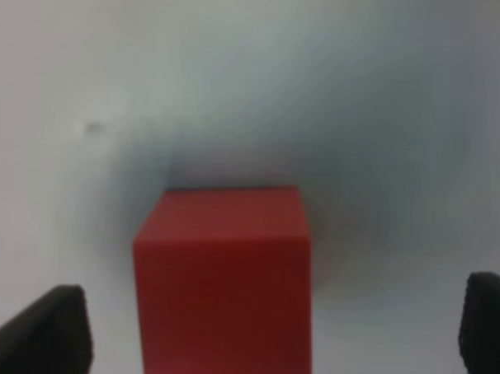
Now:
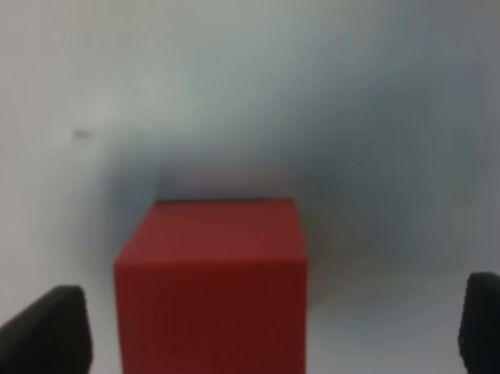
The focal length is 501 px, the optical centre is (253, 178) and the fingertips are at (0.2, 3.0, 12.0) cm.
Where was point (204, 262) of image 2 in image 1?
[215, 240]
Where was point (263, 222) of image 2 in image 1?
[268, 207]
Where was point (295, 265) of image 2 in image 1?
[299, 244]
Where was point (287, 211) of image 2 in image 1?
[290, 196]
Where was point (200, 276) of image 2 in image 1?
[212, 253]
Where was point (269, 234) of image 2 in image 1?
[274, 216]
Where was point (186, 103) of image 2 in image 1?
[192, 97]
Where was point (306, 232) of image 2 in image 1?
[308, 219]
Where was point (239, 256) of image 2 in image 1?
[247, 235]
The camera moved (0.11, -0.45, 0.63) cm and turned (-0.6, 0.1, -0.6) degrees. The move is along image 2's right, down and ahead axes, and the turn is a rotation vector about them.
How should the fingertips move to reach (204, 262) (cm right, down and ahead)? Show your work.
Match in image 1: (215, 240)
Lens distortion: small
With the camera's turn undone = (215, 240) rotated by (0.6, -0.1, 0.6) degrees = (214, 234)
Disparity in y = 234 - 262 = -28 px
Pixels from centre = 234 - 178 = 56 px
Depth = (focal length * move down - pixels from centre * move ahead) / disparity = (501 * (-0.45) - 56 * 0.63) / (-28) = (-225.45 - 35.28) / (-28) = -260.73 / (-28) = 9.3 cm
Right of the camera = (x - centre x) * depth / focal length = (204 - 253) * 9.3 / 501 = -0.9 cm
Down from the camera = (y - centre y) * depth / focal length = (262 - 178) * 9.3 / 501 = 1.6 cm
Offset = (right, down, depth) - fingertips = (-0.9, 1.6, 9.3) - (0.2, 3.0, 12.0) = (-1.1, -1.4, -2.7) cm
Between the fingers? no
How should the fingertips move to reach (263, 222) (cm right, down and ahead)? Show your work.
Match in image 1: (268, 207)
Lens distortion: small
With the camera's turn undone = (268, 207) rotated by (0.6, -0.1, 0.6) degrees = (267, 202)
Disparity in y = 202 - 222 = -20 px
Pixels from centre = 202 - 178 = 24 px
Depth = (focal length * move down - pixels from centre * move ahead) / disparity = (501 * (-0.45) - 24 * 0.63) / (-20) = (-225.45 - 15.12) / (-20) = -240.57 / (-20) = 12.0 cm
Right of the camera = (x - centre x) * depth / focal length = (263 - 253) * 12.0 / 501 = 0.2 cm
Down from the camera = (y - centre y) * depth / focal length = (222 - 178) * 12.0 / 501 = 1.1 cm
Offset = (right, down, depth) - fingertips = (0.2, 1.1, 12.0) - (0.2, 3.0, 12.0) = (0.0, -1.9, 0.0) cm
Between the fingers? maybe
